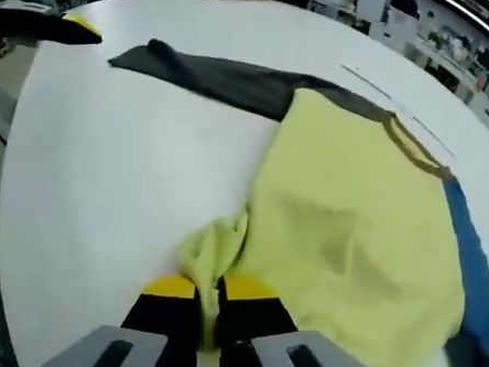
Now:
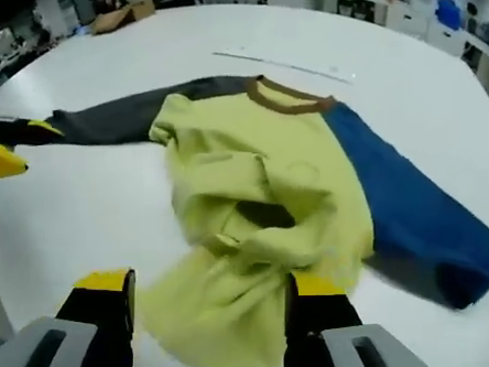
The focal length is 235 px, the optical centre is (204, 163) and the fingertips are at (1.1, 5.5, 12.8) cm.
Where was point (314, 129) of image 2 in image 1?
[434, 191]
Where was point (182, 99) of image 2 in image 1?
[320, 98]
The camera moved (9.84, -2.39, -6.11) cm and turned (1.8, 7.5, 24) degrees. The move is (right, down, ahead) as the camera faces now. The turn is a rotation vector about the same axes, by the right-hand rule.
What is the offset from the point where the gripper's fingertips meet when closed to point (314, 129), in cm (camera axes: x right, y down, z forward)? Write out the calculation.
Same point in image 1: (434, 191)
Lens distortion: too large to triangulate
Estimated depth ≈ 25.3 cm
Right of the camera ≈ 13.0 cm
Down from the camera ≈ -4.0 cm
Offset = (right, down, depth) − fingertips = (13.0, -4.0, 25.3) − (1.1, 5.5, 12.8) = (11.9, -9.5, 12.5) cm
Between the fingers? no
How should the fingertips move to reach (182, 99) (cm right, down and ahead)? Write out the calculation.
Same point in image 1: (320, 98)
Lens distortion: too large to triangulate
Estimated depth ≈ 30.5 cm
Right of the camera ≈ -3.0 cm
Down from the camera ≈ -8.6 cm
Offset = (right, down, depth) − fingertips = (-3.0, -8.6, 30.5) − (1.1, 5.5, 12.8) = (-4.1, -14.1, 17.7) cm
Between the fingers? no
